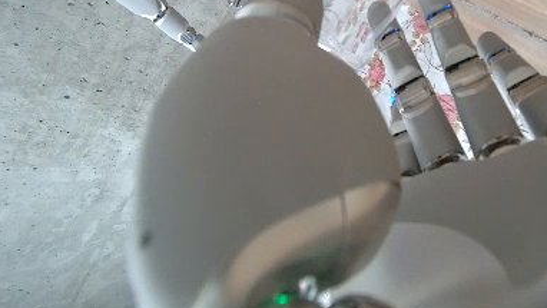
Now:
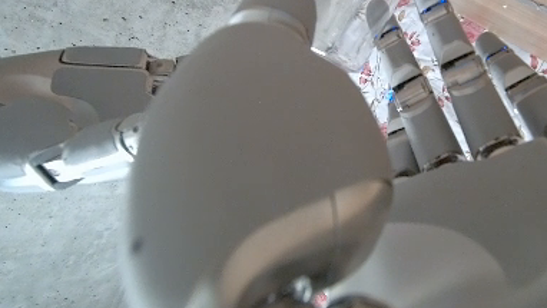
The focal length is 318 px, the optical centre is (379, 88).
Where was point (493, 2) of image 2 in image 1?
out of view
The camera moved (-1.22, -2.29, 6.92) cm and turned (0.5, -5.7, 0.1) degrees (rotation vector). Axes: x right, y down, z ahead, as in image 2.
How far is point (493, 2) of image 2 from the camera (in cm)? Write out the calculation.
Same point in image 1: out of view, so can't triangulate
Estimated depth ≈ 38.0 cm
